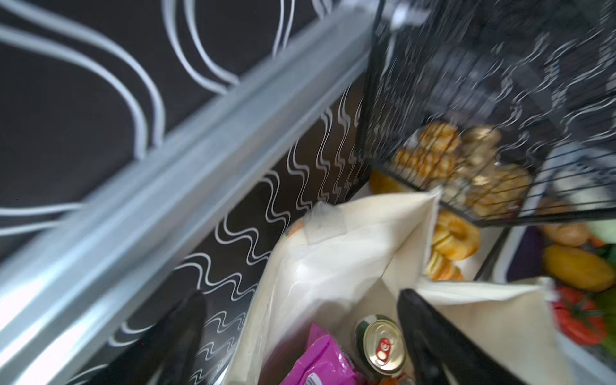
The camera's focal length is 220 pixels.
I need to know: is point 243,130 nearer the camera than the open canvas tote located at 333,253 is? yes
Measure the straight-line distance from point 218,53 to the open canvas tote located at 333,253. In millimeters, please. approx 173 millimeters
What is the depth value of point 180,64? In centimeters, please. Estimated at 8.2 centimeters.
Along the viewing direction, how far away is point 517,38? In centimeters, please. 37.4 centimeters.
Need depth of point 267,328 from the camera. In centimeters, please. Approximately 15.8 centimeters.
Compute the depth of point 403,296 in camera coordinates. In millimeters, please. It's roughly 93 millimeters from the lens.
